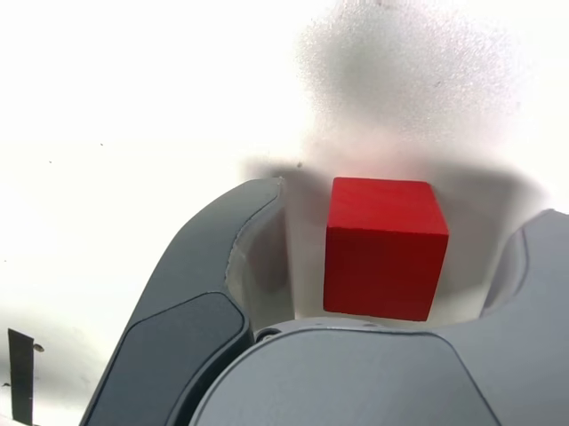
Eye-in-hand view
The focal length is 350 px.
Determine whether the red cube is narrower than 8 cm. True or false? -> true
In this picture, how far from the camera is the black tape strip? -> approximately 26.5 cm
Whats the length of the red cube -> approximately 5.4 cm
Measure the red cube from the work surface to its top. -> approximately 4.4 cm
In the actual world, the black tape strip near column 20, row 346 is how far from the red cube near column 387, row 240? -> approximately 29.5 cm
